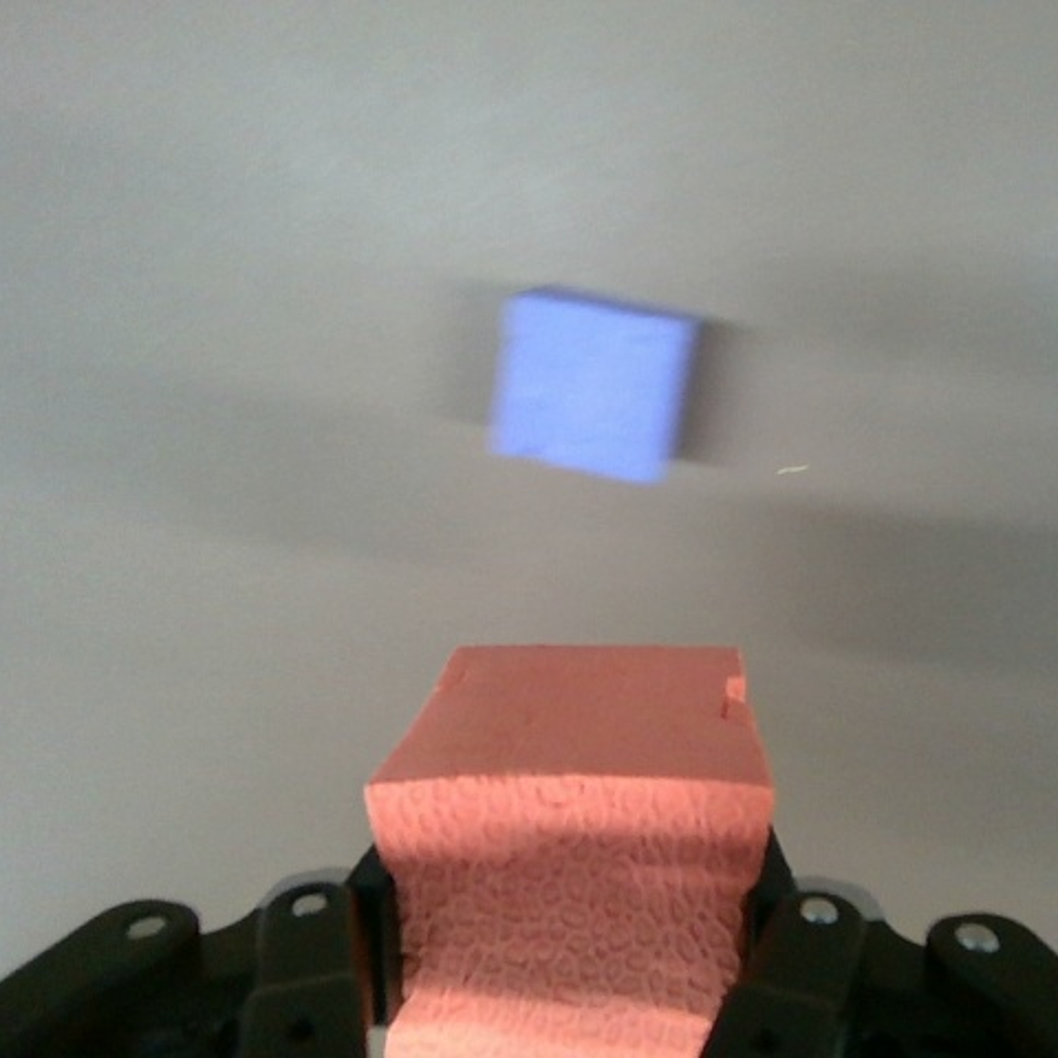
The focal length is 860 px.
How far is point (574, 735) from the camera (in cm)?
13.1
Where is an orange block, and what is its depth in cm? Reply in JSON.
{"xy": [571, 838], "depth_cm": 11.8}
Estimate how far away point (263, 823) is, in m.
0.466
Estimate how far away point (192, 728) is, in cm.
45.1
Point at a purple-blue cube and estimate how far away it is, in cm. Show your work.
Location: (596, 389)
Opposite edges: (572, 468), (607, 300)
Apparent span = sqrt((607 - 572)^2 + (468 - 300)^2) = 172 px
True span: about 6.2 cm
Distance = focal length * true span / apparent span = 860 * 6.2 / 172 = 31.0 cm
